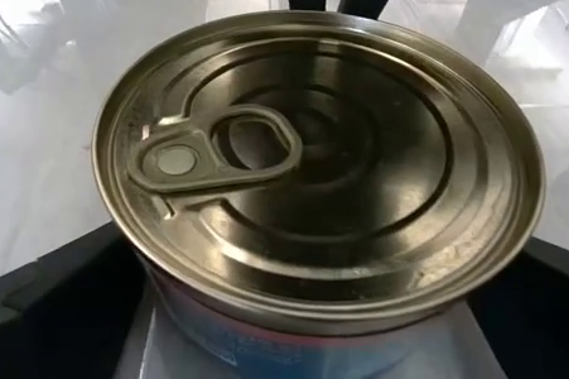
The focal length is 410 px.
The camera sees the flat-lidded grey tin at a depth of 3.1 inches.
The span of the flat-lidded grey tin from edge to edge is 3.2 inches.
